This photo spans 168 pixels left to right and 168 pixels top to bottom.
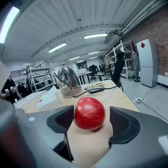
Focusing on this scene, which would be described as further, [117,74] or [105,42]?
[105,42]

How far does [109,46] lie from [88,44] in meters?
2.062

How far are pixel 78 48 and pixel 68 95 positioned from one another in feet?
14.039

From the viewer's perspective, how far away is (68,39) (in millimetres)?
2171

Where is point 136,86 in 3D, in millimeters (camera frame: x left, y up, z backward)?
(-1900, -98, -1205)

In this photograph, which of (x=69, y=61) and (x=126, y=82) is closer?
(x=126, y=82)

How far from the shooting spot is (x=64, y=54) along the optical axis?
3.752m

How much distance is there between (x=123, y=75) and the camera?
7.361 ft

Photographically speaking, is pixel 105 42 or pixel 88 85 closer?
pixel 88 85

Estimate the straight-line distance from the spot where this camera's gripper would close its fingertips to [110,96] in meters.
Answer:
0.153

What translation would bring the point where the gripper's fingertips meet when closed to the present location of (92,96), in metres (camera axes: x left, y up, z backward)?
(-0.035, -0.019, -0.150)

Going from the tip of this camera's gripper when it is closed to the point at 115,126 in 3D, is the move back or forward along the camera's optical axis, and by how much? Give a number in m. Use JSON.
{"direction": "back", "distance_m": 0.057}

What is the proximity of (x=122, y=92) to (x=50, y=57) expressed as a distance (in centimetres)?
534.6

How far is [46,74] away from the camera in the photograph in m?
3.002

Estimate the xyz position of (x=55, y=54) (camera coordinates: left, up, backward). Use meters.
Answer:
(2.487, 2.411, -3.589)

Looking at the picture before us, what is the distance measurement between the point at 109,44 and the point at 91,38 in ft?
5.174

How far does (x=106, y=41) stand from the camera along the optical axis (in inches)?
105.91

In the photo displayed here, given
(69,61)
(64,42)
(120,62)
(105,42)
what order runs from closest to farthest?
(120,62) < (64,42) < (105,42) < (69,61)

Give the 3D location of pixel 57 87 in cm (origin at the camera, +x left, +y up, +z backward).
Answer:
(137.2, -18.2, -247.7)

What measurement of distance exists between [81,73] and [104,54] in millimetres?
3548

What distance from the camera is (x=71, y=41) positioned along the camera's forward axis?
2.431m

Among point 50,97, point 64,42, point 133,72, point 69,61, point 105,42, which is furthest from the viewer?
point 69,61

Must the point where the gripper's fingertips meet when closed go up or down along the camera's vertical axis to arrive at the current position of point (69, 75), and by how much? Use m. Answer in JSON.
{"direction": "up", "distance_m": 0.106}

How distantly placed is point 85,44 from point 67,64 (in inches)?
106.71

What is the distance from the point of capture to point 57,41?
1.852 m

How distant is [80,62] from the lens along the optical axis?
4825 millimetres

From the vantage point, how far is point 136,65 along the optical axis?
45.94 inches
